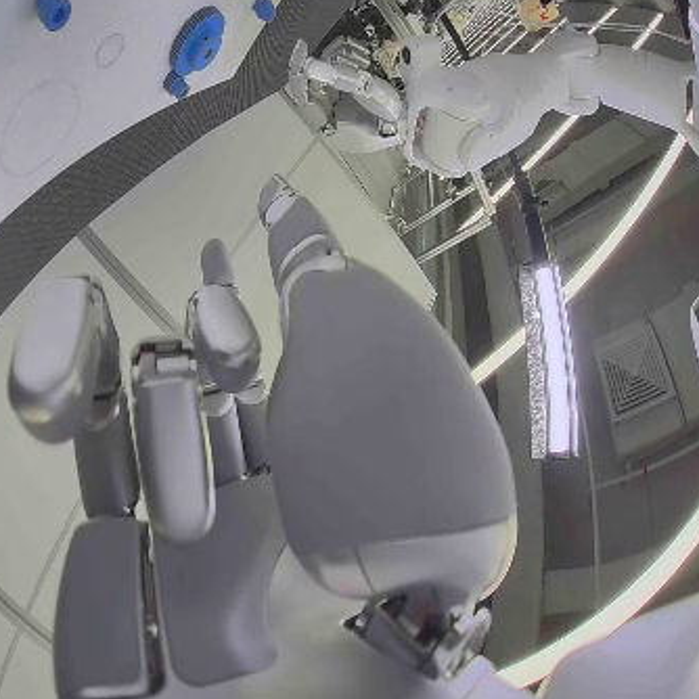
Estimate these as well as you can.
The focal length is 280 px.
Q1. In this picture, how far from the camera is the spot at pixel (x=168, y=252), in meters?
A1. Estimated at 0.878 m.

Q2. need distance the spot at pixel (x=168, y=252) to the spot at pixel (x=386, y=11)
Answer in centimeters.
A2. About 125.0 cm, straight-line.

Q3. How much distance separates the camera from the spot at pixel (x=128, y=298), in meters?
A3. I'd say 0.770 m.

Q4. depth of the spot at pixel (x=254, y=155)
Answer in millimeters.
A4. Approximately 1115 mm.

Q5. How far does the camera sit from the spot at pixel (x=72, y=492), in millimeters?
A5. I'd estimate 764 mm.

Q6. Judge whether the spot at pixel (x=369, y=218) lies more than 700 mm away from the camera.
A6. Yes.

